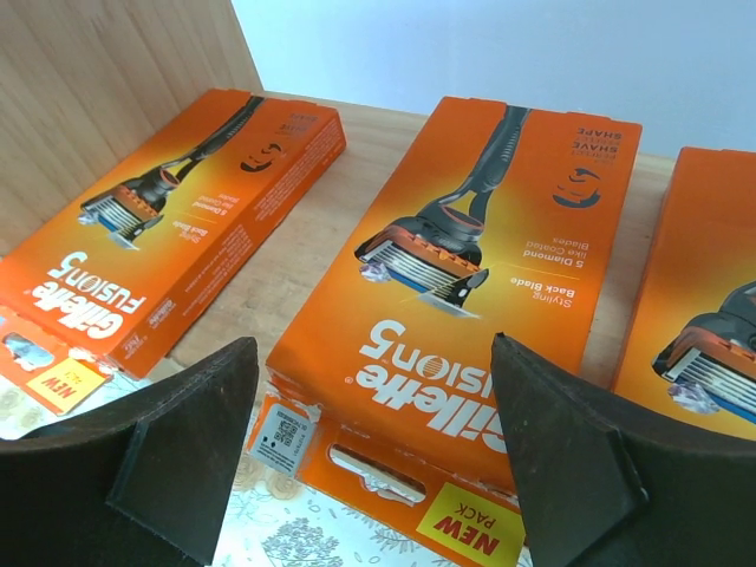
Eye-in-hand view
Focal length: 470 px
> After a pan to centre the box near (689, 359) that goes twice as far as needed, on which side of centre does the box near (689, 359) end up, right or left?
left
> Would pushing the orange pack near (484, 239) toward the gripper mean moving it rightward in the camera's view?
no
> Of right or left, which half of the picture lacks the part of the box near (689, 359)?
left
